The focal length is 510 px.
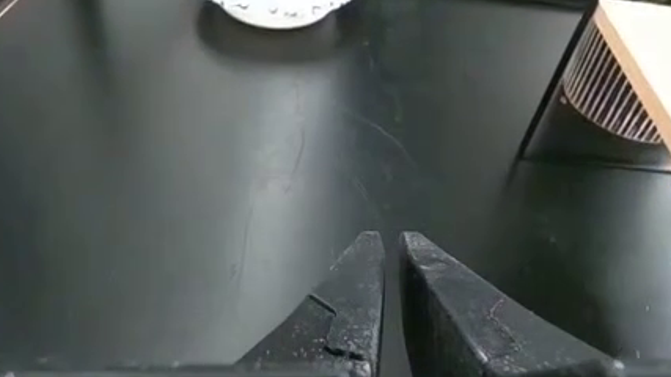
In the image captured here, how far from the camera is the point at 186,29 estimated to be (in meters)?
0.569

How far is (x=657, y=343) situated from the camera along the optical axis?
337 mm

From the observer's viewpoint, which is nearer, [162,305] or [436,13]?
[162,305]

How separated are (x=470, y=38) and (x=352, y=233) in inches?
13.39

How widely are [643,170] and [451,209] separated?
20.2cm

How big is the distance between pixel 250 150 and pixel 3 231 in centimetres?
18.7

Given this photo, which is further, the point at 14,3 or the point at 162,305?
the point at 14,3

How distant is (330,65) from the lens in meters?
0.541

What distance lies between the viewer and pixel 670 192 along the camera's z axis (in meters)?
0.445

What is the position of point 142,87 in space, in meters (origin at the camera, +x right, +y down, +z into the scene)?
(-0.183, -0.096, 0.490)

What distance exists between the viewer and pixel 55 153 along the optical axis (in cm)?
42.0

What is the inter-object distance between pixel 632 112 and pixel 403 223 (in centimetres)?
26.3

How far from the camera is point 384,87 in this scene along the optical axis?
521 millimetres

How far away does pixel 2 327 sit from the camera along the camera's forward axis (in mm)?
314

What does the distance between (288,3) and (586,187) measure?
0.383 m

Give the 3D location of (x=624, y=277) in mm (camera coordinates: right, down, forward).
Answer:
(215, 66, 375)

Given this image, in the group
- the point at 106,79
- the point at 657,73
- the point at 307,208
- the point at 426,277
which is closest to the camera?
the point at 426,277

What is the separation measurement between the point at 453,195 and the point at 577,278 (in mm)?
112

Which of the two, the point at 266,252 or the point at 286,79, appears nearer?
the point at 266,252

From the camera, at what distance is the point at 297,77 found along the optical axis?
0.520m

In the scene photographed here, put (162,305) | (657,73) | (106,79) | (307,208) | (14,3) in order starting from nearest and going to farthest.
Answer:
(657,73)
(162,305)
(307,208)
(106,79)
(14,3)

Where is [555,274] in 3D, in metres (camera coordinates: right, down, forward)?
(0.161, 0.063, 0.371)

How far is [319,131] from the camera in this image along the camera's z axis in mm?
465
